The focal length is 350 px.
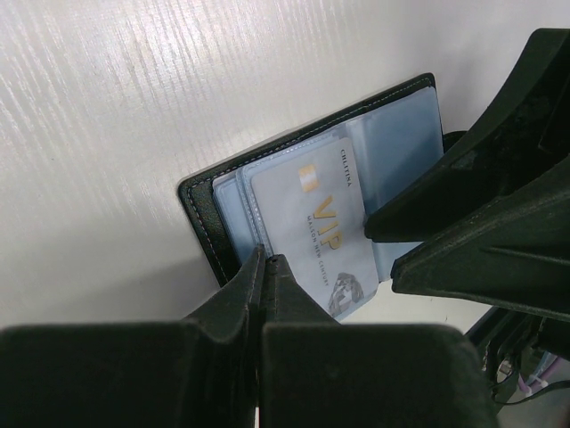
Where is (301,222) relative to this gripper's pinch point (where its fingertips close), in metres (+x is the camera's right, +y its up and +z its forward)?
(0.013, 0.017, 0.007)

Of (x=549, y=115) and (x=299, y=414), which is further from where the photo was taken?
(x=549, y=115)

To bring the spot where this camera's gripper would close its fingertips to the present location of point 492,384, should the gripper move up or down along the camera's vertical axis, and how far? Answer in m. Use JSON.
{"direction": "down", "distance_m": 0.149}

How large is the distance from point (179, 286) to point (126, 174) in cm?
5.0

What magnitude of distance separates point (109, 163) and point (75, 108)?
0.02m

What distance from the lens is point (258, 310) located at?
8.7cm

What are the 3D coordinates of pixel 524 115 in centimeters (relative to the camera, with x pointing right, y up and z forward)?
(10.6, 4.6, 15.5)

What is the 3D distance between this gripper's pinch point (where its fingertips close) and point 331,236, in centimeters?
3.5

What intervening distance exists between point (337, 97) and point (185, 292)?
113mm

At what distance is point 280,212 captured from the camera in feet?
0.49

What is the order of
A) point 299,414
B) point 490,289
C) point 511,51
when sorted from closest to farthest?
point 299,414 < point 490,289 < point 511,51

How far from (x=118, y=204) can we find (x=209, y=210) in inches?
1.33

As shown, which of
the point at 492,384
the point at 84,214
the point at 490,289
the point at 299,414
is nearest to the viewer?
the point at 299,414

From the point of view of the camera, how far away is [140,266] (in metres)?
0.13

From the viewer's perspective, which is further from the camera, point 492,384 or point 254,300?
point 492,384

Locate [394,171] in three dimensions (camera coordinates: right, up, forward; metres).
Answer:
(0.057, 0.025, 0.186)

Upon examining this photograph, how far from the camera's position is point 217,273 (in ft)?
0.49

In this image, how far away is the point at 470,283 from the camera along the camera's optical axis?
0.450ft

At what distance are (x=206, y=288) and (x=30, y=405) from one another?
12.2cm

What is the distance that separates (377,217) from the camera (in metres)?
0.17

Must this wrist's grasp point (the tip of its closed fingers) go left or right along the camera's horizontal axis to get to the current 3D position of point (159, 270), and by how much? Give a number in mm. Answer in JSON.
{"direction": "left", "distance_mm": 44}

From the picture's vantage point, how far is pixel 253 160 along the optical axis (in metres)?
0.15

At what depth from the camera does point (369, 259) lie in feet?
0.61

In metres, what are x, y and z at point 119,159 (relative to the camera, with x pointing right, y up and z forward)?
(-0.058, 0.020, 0.120)

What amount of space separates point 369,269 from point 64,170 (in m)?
0.14

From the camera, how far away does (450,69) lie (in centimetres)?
21.1

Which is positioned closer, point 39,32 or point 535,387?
point 39,32
